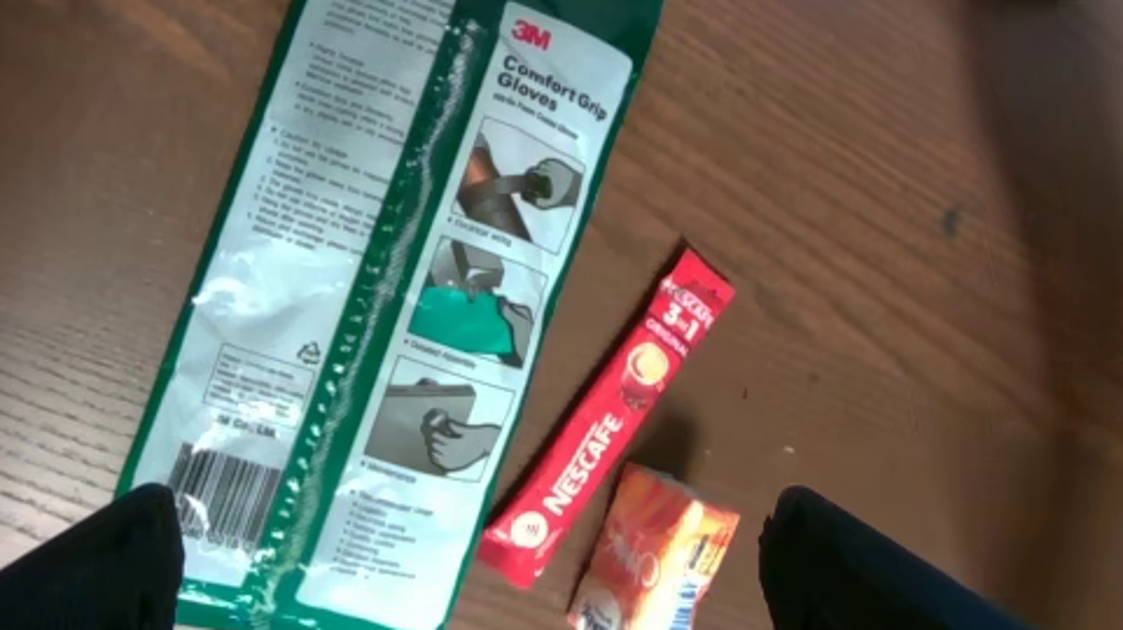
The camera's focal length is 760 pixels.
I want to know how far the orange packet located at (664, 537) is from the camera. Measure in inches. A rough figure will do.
Around 11 inches.
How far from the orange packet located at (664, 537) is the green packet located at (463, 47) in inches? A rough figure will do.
The distance is about 8 inches.
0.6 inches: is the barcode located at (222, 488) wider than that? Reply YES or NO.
YES
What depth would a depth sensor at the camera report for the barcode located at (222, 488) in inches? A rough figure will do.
Looks like 11 inches.
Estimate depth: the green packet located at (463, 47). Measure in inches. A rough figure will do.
Close to 11 inches.
